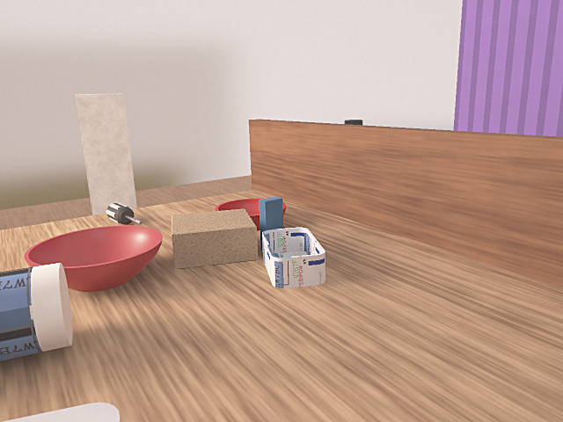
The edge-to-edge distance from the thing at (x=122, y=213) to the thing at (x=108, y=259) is 8.2 centimeters.
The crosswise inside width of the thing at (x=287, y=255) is 4.0 centimeters.
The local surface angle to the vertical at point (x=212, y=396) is 90 deg.
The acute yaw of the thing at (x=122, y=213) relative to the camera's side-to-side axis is 49 deg.
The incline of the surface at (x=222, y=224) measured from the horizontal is 1 deg.
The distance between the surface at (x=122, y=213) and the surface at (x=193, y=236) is 18.2 centimeters.
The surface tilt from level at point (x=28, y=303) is 58 deg.
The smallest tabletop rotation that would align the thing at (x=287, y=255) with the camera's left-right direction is 80 deg.
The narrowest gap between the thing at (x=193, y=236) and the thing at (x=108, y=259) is 0.8 centimeters.
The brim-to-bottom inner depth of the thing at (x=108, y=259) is 3.0 centimeters.
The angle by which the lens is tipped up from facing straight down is 75 deg.
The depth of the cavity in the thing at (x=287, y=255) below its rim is 2.4 centimeters.
